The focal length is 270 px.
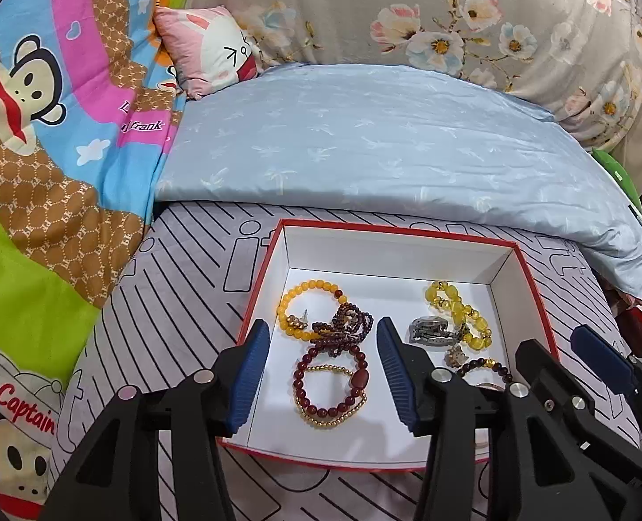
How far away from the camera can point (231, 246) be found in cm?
30.1

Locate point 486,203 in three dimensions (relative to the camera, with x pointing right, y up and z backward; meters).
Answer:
(0.218, 0.074, -0.306)

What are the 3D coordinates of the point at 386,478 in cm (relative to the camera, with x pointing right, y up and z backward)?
(4.7, -16.0, -14.8)

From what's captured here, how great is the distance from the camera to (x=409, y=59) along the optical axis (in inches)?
30.50

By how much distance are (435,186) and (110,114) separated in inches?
21.98

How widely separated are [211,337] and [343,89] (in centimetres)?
69.6

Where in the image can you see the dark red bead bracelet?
(330, 386)

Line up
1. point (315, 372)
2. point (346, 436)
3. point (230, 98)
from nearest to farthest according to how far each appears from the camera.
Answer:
1. point (346, 436)
2. point (315, 372)
3. point (230, 98)

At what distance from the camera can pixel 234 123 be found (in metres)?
0.464

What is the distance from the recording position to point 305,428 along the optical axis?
17.6 centimetres

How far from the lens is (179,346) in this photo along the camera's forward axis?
218 mm

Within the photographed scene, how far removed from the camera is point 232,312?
0.245 metres

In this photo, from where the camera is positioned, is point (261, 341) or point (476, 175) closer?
point (261, 341)

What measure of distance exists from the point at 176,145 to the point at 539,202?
0.627 meters

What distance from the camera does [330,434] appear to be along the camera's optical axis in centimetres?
17.2

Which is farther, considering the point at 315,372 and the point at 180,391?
the point at 315,372

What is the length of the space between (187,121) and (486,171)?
60.5 centimetres

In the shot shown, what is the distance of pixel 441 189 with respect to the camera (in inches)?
12.60
